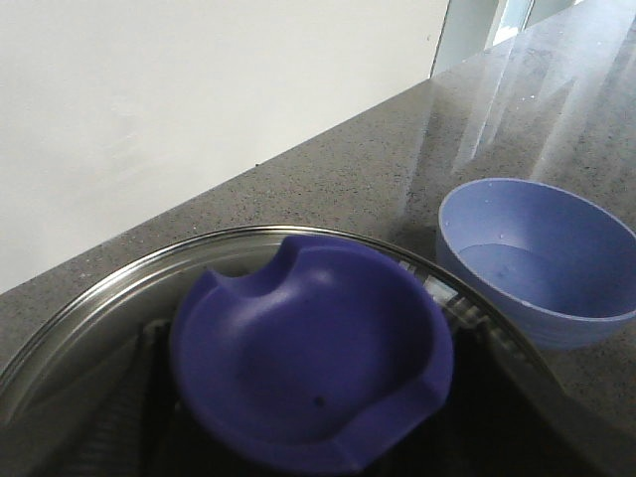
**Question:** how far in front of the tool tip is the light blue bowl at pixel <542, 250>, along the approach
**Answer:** 27.4 centimetres

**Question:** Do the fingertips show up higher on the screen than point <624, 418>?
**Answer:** yes

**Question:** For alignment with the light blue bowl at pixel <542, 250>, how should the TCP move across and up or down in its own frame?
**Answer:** 19.0 centimetres right and 9.7 centimetres down

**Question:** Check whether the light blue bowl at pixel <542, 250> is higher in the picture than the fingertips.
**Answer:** yes

